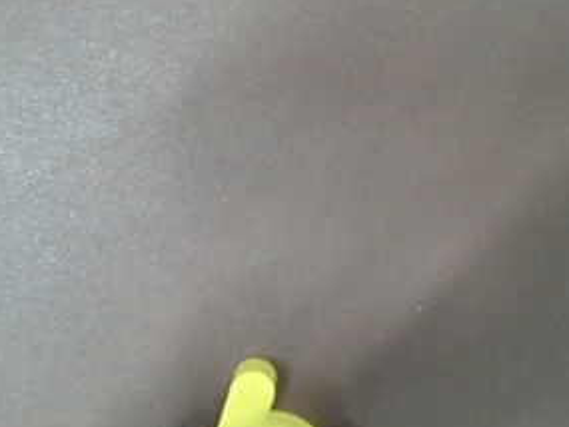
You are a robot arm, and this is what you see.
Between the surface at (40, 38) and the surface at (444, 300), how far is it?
0.092 meters

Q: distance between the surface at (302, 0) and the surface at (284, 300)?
0.058 meters

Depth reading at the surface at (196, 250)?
0.153 meters

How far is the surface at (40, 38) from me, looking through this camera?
0.149 meters

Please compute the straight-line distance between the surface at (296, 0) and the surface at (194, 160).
0.036 meters

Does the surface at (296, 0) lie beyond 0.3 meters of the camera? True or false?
false

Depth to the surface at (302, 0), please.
0.143 meters

